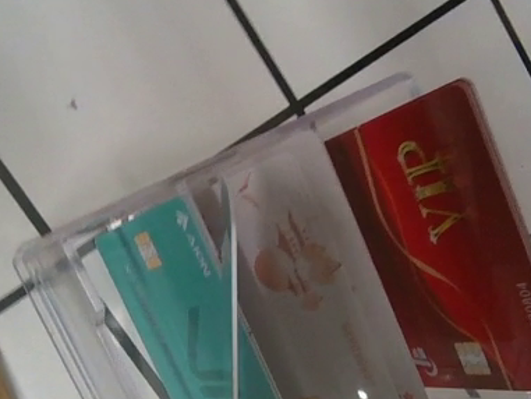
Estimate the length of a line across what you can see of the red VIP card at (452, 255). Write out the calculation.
Real size ≈ 8.5 cm
Edge pixels: (396, 108), (503, 389)
Size in the image = √((503 - 396)² + (389 - 108)²) = 301 px
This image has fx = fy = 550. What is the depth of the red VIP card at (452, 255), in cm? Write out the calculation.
Depth = focal length · real size / size in the image = 550 · 8.5 / 301 = 15.5 cm
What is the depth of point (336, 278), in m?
0.147
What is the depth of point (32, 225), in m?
0.181
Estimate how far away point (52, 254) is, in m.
0.180
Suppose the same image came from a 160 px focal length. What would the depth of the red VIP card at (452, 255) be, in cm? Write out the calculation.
Depth = focal length · real size / size in the image = 160 · 8.5 / 301 = 4.5 cm
